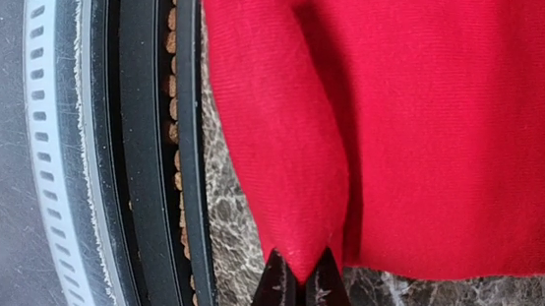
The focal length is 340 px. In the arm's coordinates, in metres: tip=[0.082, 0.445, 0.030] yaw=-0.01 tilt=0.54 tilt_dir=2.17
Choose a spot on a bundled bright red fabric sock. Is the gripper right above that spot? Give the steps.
Bundled bright red fabric sock: at (424, 128)
Where the gripper would land: (318, 243)
Gap right in the picture ~ 0.027 m
Gap up in the picture ~ 0.034 m
Picture right, in the arm's axes = (cos(yaw), sin(yaw)) = (cos(-0.01), sin(-0.01)) = (1.000, -0.010)
Picture up, in the arm's axes = (-sin(yaw), cos(yaw)) = (0.010, 1.000)
Move = gap right * picture right + gap up * picture up = 0.027 * (1.000, -0.010) + 0.034 * (0.010, 1.000) = (0.027, 0.034) m
New position = tip + move = (0.082, 0.445) + (0.027, 0.034) = (0.109, 0.479) m
Distance to move = sqrt(0.027**2 + 0.034**2) = 0.043 m
Lined up (within 0.02 m)? 0.043 >= 0.02, so no
